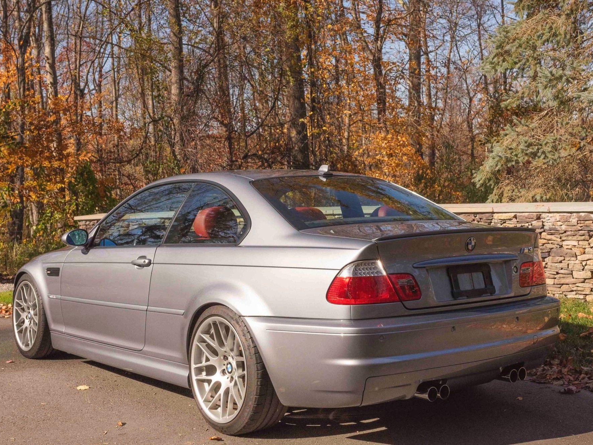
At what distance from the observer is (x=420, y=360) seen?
3.63 m

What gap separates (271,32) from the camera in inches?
584

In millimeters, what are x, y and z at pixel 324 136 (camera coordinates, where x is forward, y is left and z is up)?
(16114, -636, 1969)

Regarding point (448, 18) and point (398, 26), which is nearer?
point (398, 26)

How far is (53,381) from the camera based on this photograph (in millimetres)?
5514

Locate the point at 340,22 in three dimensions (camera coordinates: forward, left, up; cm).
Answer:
(1848, -117, 526)

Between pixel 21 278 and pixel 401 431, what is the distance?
13.0ft

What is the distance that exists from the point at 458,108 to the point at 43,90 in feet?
62.2

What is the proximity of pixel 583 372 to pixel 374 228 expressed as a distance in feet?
9.01

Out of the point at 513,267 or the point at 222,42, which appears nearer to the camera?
the point at 513,267

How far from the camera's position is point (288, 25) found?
570 inches

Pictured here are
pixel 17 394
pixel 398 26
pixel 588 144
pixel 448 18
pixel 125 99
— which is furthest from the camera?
pixel 125 99

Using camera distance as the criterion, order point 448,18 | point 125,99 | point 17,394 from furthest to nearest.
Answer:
point 125,99, point 448,18, point 17,394

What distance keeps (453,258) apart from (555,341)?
1.05 meters

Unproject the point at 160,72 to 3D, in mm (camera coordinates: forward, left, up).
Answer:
(15721, 3062, 3369)

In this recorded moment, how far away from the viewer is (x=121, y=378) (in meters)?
5.67

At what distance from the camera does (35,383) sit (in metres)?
5.46

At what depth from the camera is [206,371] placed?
14.4ft

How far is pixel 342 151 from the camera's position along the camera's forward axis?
54.0ft

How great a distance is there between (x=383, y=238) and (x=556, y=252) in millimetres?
6931

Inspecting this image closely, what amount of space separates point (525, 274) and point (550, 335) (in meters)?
0.41

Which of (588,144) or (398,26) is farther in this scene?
(398,26)

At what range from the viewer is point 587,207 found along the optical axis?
9.51 meters
